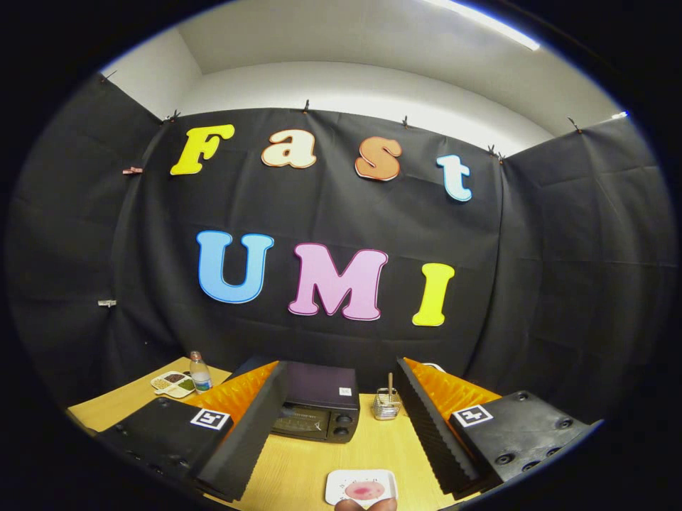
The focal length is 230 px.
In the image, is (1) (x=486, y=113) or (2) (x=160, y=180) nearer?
(2) (x=160, y=180)

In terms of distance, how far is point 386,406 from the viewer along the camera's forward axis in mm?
547

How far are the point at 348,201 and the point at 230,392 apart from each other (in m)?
0.864

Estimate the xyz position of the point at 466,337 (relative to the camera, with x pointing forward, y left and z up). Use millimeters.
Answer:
(888, -571, -423)

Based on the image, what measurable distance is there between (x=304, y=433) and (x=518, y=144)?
205.6 centimetres

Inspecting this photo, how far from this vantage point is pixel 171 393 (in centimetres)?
47.4

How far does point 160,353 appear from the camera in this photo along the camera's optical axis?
71.6 cm

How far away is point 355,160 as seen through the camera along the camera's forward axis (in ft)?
2.992

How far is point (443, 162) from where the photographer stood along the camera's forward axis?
96.4 cm

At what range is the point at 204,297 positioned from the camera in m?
0.795

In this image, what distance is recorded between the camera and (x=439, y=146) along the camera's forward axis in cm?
97.8

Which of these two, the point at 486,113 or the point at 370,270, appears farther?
the point at 486,113

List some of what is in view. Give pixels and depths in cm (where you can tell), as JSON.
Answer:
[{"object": "upright stick", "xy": [390, 383]}, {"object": "small white square plate", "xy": [361, 487]}, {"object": "small black boxy toaster oven", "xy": [317, 410], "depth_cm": 38.7}, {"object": "clear plastic bottle", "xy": [200, 374]}]

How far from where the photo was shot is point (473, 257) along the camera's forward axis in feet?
3.029

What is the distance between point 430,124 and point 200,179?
1.191 metres

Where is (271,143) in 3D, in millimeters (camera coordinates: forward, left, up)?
(874, 305, 562)

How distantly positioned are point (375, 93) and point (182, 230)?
1.275 meters

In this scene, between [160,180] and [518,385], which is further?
[160,180]
